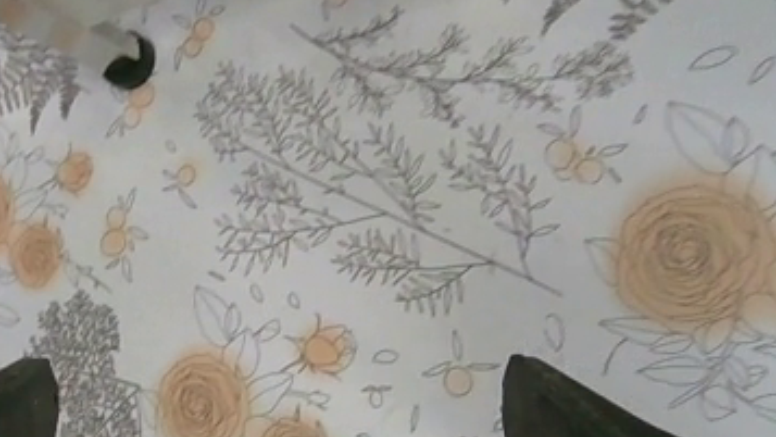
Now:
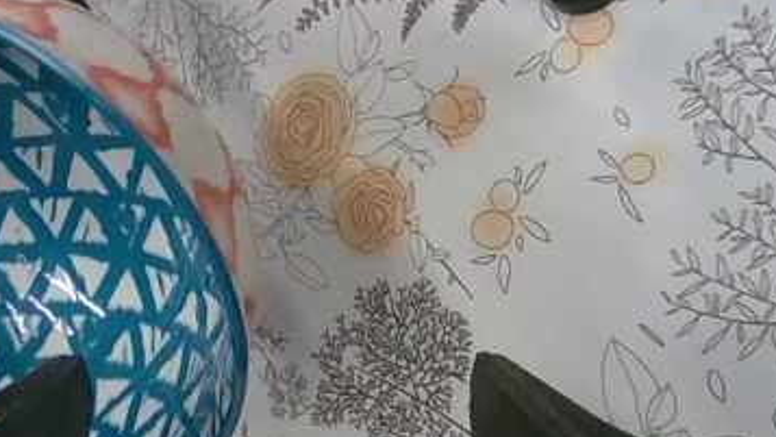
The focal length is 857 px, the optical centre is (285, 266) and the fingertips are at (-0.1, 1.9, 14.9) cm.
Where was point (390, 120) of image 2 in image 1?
[35, 191]
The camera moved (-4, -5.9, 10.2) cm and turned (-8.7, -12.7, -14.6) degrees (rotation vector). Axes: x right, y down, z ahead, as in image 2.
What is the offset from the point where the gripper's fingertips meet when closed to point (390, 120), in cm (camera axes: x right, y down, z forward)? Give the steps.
Match in image 1: (35, 191)
Lens distortion: small
Corrected for the turn = (35, 191) rotated by (8.7, 12.7, 14.6) degrees = (269, 26)
Disparity in x = 269 − 390 = -121 px
Pixels from centre = 269 − 285 = -16 px
Depth = (focal length × move right − pixels from centre × move ahead) ÷ disparity = (857 × (-4) − (-16) × 10.2) ÷ (-121) = (-3428 − (-163.2)) ÷ (-121) = -3264.8 ÷ (-121) = 27.0 cm
Right of the camera = (x − centre x) × depth ÷ focal length = (390 − 285) × 27.0 ÷ 857 = 3.3 cm
Down from the camera = (y − centre y) × depth ÷ focal length = (120 − 266) × 27.0 ÷ 857 = -4.6 cm
Offset = (right, down, depth) − fingertips = (3.3, -4.6, 27.0) − (-0.1, 1.9, 14.9) = (3.4, -6.5, 12.1) cm
Between the fingers? no
